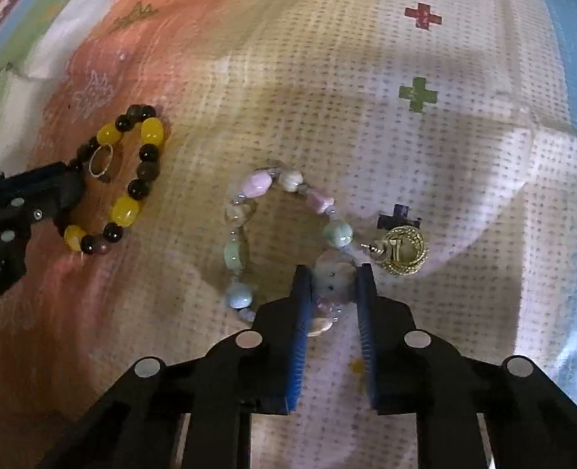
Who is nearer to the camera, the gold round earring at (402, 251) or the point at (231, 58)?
The gold round earring at (402, 251).
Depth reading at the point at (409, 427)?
4.0 inches.
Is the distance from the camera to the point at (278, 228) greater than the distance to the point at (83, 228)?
No.
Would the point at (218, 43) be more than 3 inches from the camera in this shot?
Yes.
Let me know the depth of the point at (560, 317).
3.9 inches.
